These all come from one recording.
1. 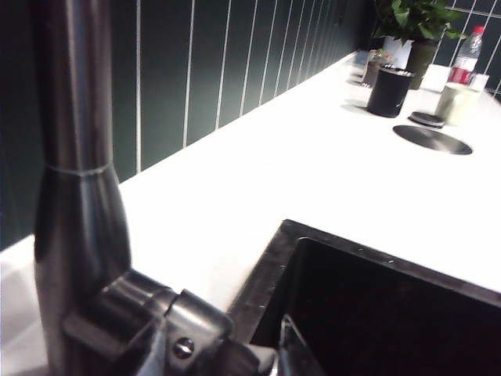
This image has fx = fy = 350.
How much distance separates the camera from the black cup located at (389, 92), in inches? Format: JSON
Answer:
{"estimate_in": 32.0}
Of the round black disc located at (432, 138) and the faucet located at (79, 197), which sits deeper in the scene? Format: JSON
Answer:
{"estimate": "round black disc"}
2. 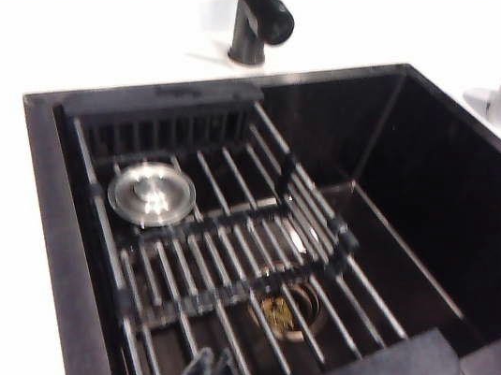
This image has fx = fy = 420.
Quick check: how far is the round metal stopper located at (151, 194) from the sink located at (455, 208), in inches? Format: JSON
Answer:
{"estimate_in": 15.1}
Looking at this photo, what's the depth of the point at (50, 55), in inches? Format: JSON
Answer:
{"estimate_in": 19.2}
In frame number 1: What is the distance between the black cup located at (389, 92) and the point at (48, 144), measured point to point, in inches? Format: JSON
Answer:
{"estimate_in": 31.7}
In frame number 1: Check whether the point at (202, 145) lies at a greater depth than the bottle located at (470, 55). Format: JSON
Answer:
{"estimate": false}
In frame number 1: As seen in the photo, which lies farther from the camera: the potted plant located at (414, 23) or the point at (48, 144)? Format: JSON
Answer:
{"estimate": "potted plant located at (414, 23)"}
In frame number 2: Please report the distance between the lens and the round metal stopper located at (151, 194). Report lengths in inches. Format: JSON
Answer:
{"estimate_in": 16.8}
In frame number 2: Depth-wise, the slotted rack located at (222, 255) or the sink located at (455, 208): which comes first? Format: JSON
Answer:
{"estimate": "slotted rack"}
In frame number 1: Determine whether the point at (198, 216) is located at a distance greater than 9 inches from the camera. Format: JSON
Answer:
{"estimate": true}
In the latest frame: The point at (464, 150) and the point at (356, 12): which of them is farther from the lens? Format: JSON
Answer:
{"estimate": "point at (356, 12)"}
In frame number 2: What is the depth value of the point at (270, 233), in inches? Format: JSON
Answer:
{"estimate_in": 17.1}
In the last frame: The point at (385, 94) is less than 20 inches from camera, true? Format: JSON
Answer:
{"estimate": false}
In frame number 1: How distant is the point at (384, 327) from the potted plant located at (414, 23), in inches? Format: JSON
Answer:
{"estimate_in": 55.7}
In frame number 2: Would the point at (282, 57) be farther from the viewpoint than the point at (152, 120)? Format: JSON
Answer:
{"estimate": true}
